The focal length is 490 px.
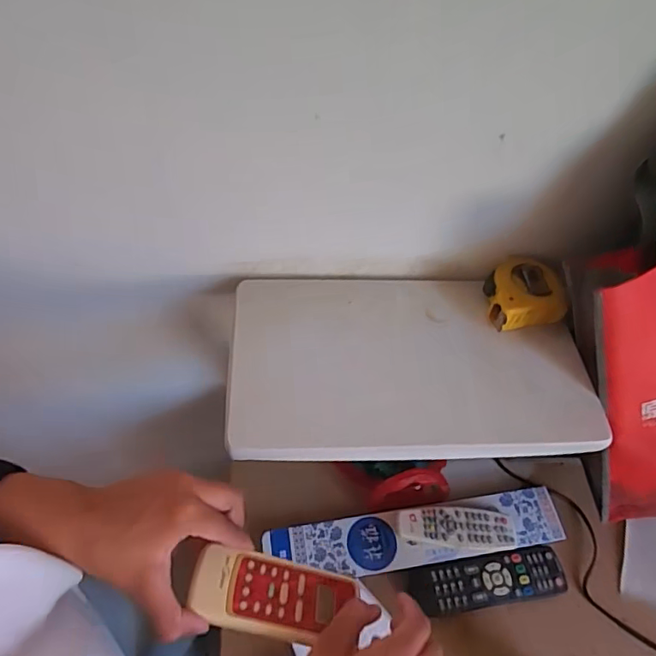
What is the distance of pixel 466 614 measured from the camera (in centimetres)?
55.6

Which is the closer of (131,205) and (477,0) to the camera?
(477,0)

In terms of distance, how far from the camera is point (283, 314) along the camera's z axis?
0.495 m

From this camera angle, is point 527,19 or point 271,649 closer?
point 527,19

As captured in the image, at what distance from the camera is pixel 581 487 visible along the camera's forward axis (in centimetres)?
68.0

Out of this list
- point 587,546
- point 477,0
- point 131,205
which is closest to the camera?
point 477,0

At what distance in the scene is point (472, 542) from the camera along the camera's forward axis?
0.573 metres

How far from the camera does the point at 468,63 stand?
0.978 ft

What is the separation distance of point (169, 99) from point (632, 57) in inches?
12.71

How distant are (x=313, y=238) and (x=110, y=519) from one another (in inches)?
11.69

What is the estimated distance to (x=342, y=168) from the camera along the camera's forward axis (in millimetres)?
387

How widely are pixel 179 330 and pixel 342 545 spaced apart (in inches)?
12.73

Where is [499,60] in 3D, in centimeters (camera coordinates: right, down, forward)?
(10.8, -16.9, 30.6)

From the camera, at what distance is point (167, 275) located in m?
0.514

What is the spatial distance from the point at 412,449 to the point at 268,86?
31.5 centimetres

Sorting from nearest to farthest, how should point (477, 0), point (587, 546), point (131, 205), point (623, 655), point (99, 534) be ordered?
point (477, 0), point (99, 534), point (131, 205), point (623, 655), point (587, 546)

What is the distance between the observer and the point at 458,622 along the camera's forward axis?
1.803 feet

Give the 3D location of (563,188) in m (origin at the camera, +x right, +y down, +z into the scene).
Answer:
(0.221, -0.131, 0.458)

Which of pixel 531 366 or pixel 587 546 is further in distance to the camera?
pixel 587 546

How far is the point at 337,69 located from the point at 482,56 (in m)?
0.097

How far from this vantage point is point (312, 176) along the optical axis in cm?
39.1

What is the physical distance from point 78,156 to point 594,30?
367 millimetres

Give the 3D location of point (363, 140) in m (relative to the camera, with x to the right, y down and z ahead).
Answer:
(0.026, -0.137, 0.355)
